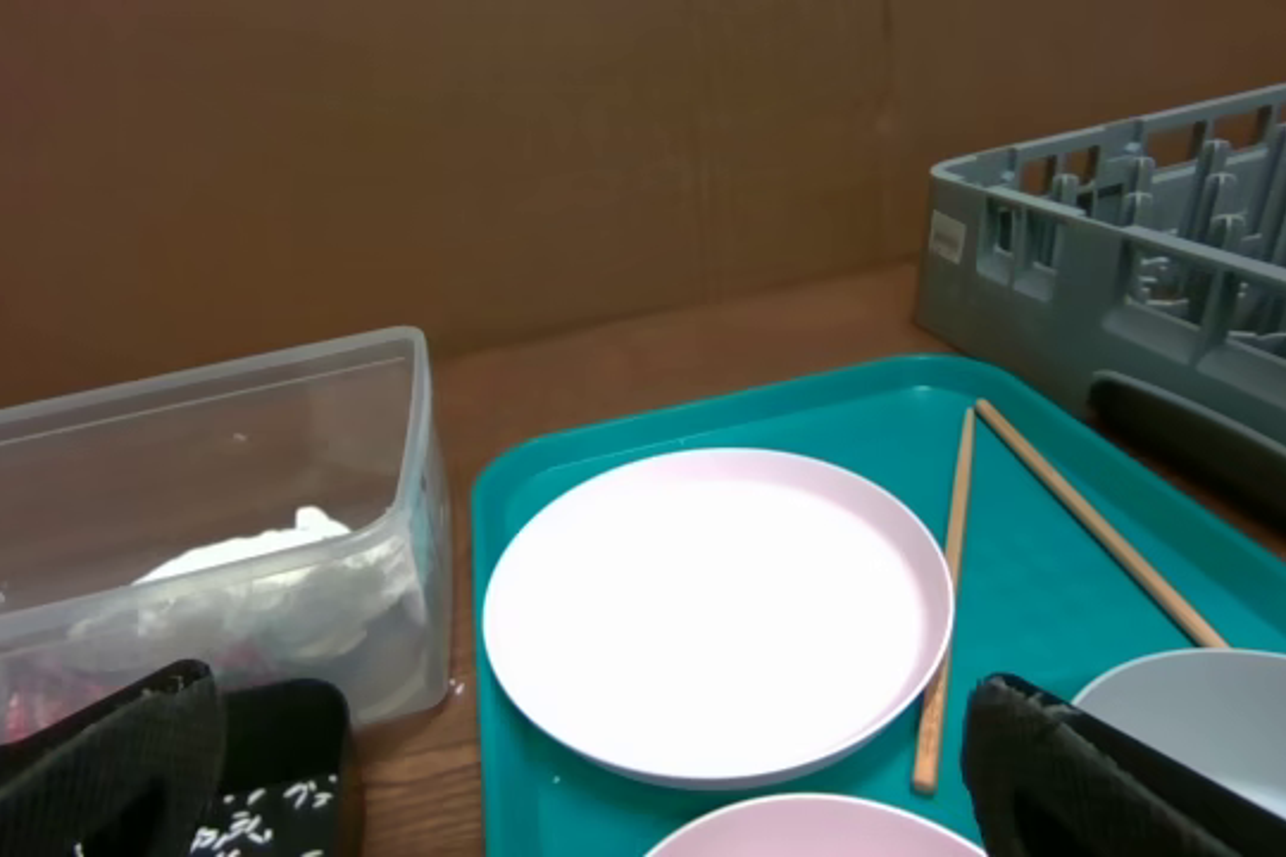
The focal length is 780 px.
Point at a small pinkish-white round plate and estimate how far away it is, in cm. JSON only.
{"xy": [720, 593], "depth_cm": 33.4}
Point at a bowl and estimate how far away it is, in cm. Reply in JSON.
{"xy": [1244, 712], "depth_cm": 22.0}
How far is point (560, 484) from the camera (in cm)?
42.8
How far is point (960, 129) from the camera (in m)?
0.586
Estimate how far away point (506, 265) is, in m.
0.590
